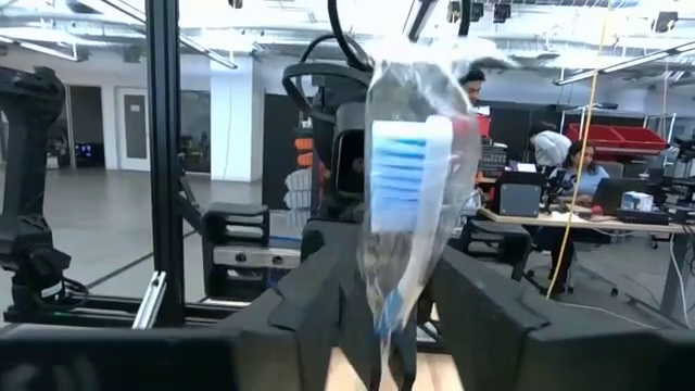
How far is point [427, 131] from where the picture was taken? Use feet.
0.3
How far into the scene is point [541, 38], counting from the camera? Use feet.
13.2
Would point [22, 262] be more than 0.8 ft from the camera in this shot? Answer yes or no.
Yes.
Could you estimate how far point [88, 126] is from the camera? Use feet.
15.0
I want to know how far point [67, 173] is from the camera. Use feet.
15.9
Roughly how far is point [88, 126] from point [22, 262] in the actual scene? Use feet.
16.6
Point [335, 292] vs point [620, 299], which is nearer the lens?
point [335, 292]
What is the true 3D distance from point [335, 292] to point [541, 38]? Use feet.
16.0
